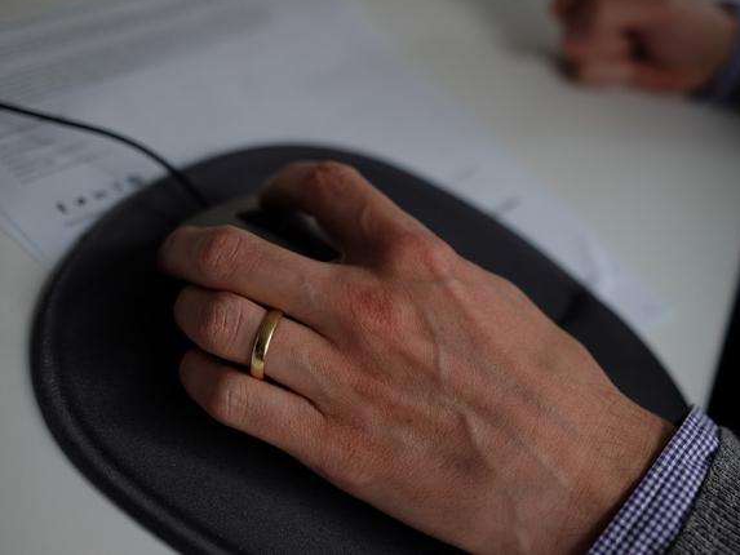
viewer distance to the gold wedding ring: 0.303 metres
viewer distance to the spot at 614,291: 0.405 metres
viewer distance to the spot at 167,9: 0.426 metres
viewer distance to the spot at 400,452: 0.310 metres
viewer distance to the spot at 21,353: 0.309 metres
